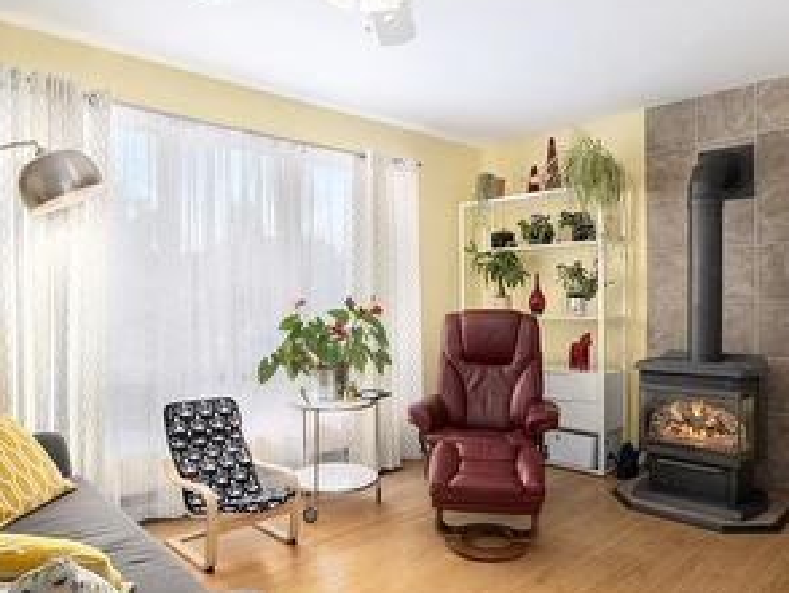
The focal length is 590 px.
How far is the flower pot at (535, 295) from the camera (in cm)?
428.9
